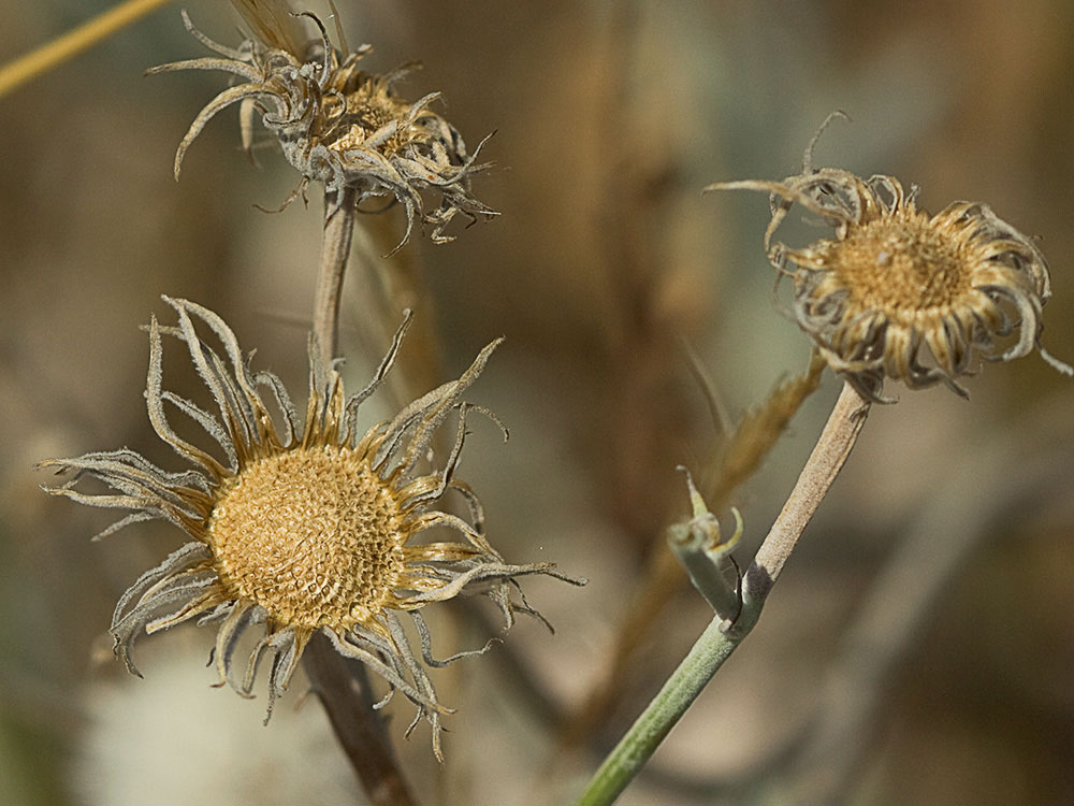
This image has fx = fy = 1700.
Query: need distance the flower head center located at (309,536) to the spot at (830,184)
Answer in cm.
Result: 4.1 cm
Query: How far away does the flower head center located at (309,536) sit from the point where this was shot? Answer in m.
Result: 0.113 m
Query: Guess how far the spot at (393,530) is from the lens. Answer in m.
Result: 0.116 m
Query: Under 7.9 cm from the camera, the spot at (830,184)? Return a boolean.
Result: False
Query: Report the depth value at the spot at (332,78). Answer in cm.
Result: 11.9 cm
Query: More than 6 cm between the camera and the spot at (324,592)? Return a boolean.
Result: True
